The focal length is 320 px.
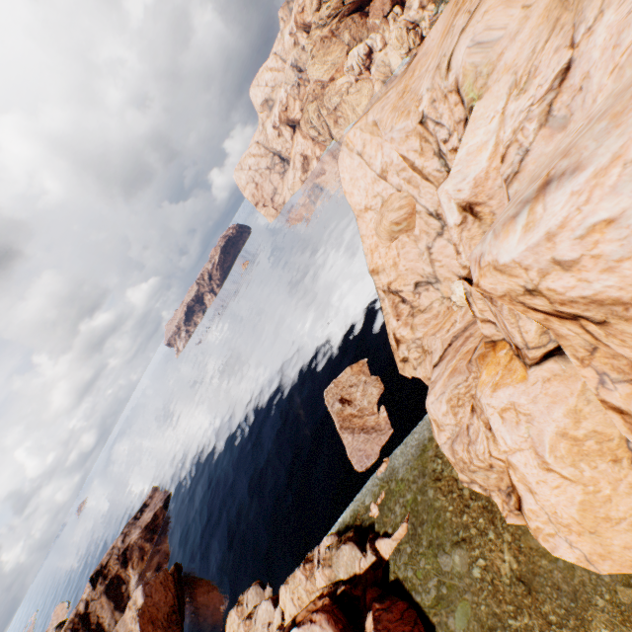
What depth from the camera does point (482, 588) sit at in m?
18.0

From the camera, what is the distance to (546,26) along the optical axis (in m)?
11.9

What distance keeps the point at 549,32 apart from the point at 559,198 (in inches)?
384

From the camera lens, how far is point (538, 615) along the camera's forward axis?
49.9ft

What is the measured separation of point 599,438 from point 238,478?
189 feet

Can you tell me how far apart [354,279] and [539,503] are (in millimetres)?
45357

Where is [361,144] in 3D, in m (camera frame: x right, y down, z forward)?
(4.06, -15.15, 27.94)

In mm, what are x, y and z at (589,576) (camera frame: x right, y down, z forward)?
(12502, 11914, 14469)

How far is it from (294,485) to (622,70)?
47.2 meters

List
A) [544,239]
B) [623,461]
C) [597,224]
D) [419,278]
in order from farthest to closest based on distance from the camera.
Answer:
1. [419,278]
2. [623,461]
3. [544,239]
4. [597,224]

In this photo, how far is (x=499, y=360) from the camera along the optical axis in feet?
57.8

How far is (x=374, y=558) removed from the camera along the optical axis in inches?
998

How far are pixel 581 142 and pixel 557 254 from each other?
2.73 metres

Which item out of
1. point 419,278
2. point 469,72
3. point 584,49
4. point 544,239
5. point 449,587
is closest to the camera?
point 544,239

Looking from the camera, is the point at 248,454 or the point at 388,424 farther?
the point at 248,454

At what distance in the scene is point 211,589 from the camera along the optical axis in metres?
47.8

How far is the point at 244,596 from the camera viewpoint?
38719mm

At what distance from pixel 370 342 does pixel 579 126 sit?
36687mm

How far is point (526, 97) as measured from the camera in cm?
1188

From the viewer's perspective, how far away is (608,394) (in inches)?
351

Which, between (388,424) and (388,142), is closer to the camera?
(388,142)

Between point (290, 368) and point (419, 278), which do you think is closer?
point (419, 278)

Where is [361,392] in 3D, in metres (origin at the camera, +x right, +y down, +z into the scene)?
(5.82, 9.70, 40.06)
